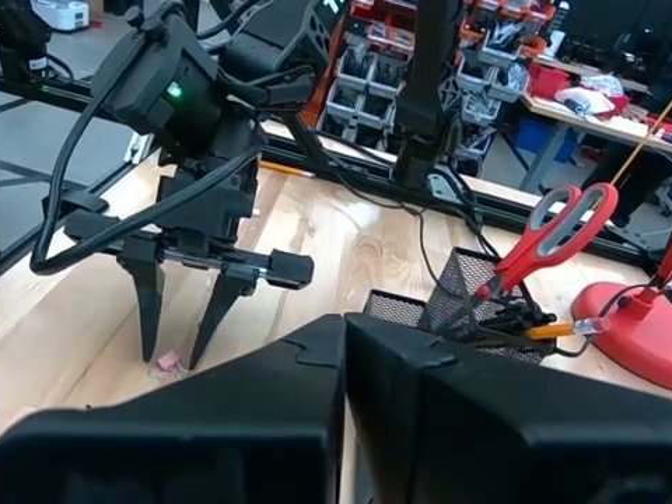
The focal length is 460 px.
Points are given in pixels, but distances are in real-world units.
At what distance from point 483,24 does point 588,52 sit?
7.803 feet

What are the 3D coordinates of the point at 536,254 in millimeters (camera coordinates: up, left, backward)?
(-1, -140, -329)

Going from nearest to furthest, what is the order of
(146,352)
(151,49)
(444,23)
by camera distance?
(151,49) < (146,352) < (444,23)

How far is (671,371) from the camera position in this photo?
1.502ft

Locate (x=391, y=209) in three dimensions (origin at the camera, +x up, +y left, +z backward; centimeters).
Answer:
(5.9, -7.4, -63.1)

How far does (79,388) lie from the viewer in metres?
0.287

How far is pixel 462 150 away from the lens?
2.101 meters

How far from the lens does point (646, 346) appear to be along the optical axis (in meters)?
0.470

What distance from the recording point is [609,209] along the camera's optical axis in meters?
0.300

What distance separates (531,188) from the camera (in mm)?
2518

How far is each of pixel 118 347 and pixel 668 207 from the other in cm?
409.1

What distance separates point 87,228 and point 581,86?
2448 mm

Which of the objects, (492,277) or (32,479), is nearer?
(32,479)

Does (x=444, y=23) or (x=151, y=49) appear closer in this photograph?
(x=151, y=49)

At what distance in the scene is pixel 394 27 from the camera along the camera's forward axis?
6.386ft

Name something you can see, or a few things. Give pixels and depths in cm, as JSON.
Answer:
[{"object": "clip", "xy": [168, 360], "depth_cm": 32.4}]

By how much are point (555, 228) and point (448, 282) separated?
3.59 inches

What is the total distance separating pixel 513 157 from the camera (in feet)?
11.101
